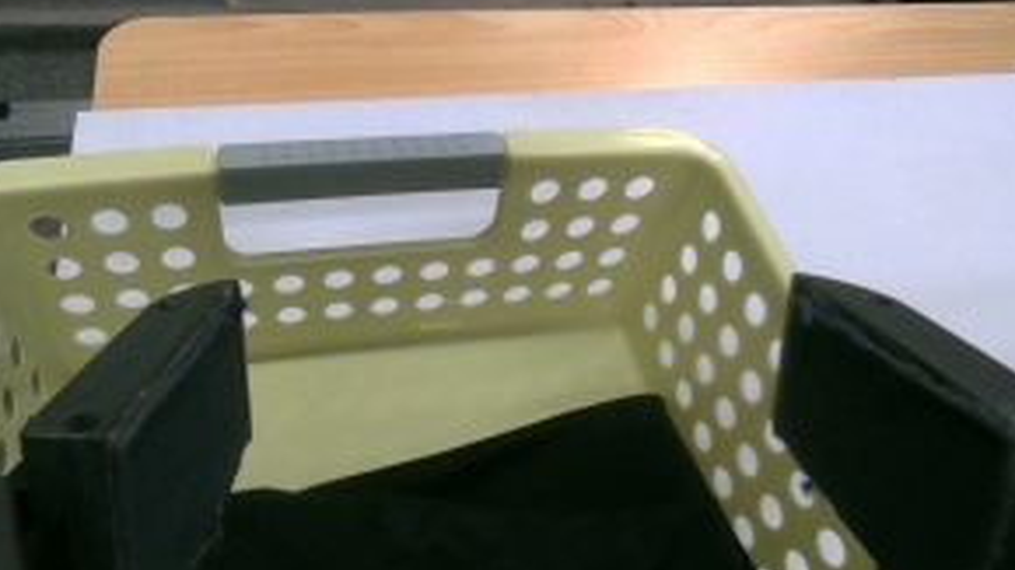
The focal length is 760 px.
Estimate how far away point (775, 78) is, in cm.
42.4
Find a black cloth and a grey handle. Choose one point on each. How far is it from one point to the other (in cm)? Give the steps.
Black cloth: at (523, 568), depth ≈ 19.6 cm
Grey handle: at (306, 169), depth ≈ 20.0 cm
Gap in the image plane ≈ 11.8 cm
Depth gap = 20.0 - 19.6 = 0.4 cm
Straight-line distance = √(gap in the image plane² + depth gap²) = √(11.8² + 0.4²) = 11.8 cm
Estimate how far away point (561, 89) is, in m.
0.394
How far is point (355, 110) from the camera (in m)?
0.335
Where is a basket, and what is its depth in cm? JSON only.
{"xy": [610, 291], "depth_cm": 26.4}
